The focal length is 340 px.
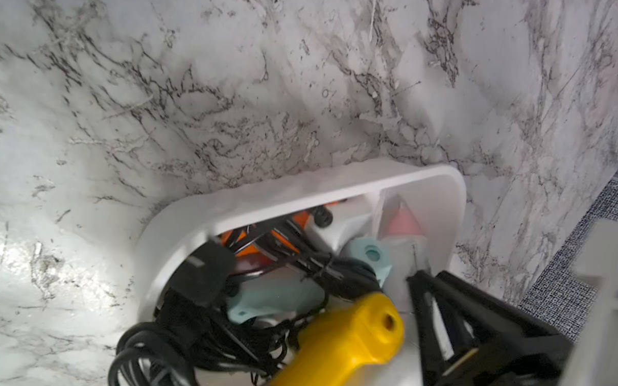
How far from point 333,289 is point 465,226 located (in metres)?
0.29

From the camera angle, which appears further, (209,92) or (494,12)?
(494,12)

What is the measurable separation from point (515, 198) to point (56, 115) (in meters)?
0.52

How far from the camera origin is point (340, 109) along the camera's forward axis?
25.0 centimetres

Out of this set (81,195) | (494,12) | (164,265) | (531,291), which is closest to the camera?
(164,265)

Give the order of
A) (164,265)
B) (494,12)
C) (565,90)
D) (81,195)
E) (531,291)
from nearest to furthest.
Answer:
(164,265) → (81,195) → (494,12) → (565,90) → (531,291)

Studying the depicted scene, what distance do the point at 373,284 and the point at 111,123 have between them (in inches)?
6.28

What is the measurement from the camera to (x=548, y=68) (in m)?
0.41

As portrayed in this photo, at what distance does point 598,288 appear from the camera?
6.73 inches

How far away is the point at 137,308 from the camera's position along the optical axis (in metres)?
0.20

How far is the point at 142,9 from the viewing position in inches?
6.19

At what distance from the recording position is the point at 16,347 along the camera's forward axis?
159 mm

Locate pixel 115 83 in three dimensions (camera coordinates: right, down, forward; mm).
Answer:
(-91, -47, 158)

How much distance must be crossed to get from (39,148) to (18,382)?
12.7 centimetres

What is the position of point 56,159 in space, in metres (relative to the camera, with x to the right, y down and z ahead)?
(-0.117, -0.015, 0.150)

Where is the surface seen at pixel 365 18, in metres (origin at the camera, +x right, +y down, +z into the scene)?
(0.034, -0.101, 0.239)

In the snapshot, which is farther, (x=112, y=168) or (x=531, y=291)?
(x=531, y=291)

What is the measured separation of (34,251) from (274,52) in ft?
0.53

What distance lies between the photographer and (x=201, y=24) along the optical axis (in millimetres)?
175

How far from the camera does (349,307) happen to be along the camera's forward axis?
185mm

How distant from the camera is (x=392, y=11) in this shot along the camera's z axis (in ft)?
0.82

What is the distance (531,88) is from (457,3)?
174 millimetres

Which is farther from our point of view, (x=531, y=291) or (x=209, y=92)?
(x=531, y=291)
